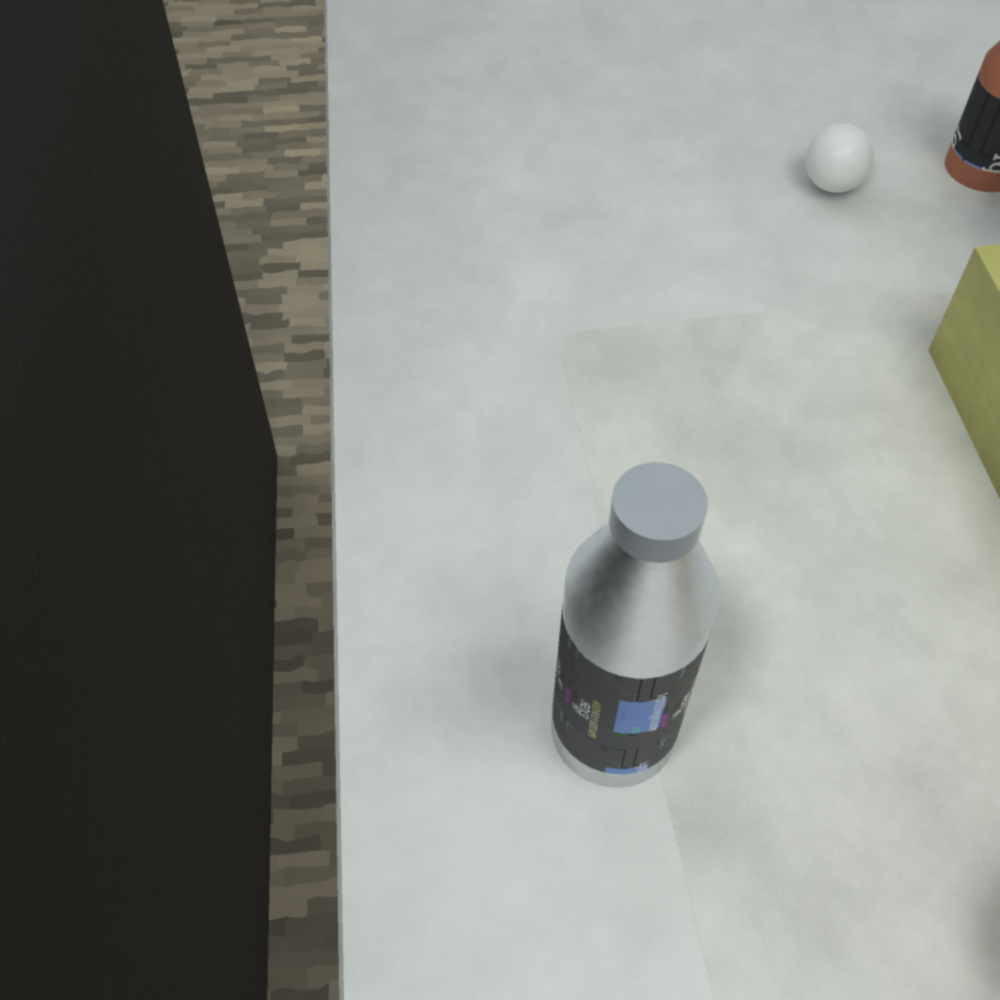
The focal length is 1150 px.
- Compare the depth of the bottle seen at (634, 629) and pixel (628, 754). Which is farther? Format: JSON
- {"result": "pixel (628, 754)"}
- Roughly how far is the bottle seen at (634, 629) from pixel (658, 560) in the actual scene in metres? Format: JSON
- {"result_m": 0.03}
- From the camera, how far is pixel (118, 15) in metres? Format: JSON
- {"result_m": 0.78}
- From this vantage point, how far off is pixel (982, 56) in metres? Format: JSON
- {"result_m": 0.79}
